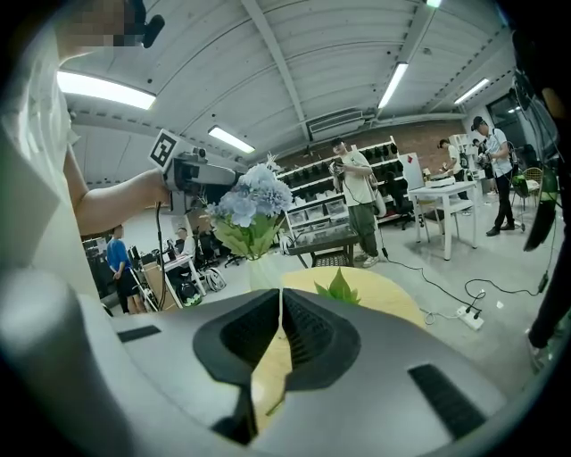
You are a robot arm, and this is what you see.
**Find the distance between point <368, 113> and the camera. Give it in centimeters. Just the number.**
245.6

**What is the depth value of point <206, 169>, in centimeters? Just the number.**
20.0

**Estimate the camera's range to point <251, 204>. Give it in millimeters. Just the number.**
198

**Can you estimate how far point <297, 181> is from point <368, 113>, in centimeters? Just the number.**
256.6

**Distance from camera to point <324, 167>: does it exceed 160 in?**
No

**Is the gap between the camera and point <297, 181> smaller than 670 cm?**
Yes

